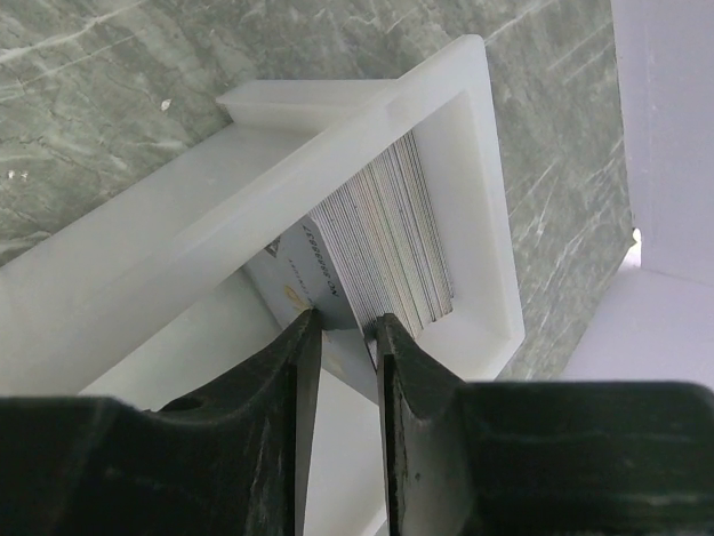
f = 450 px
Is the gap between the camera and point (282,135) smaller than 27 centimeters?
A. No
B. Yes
B. Yes
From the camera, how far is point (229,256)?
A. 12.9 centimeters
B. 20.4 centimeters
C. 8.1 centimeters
C. 8.1 centimeters
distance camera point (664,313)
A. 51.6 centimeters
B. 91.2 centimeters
A. 51.6 centimeters
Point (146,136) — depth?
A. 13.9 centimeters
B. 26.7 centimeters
A. 13.9 centimeters
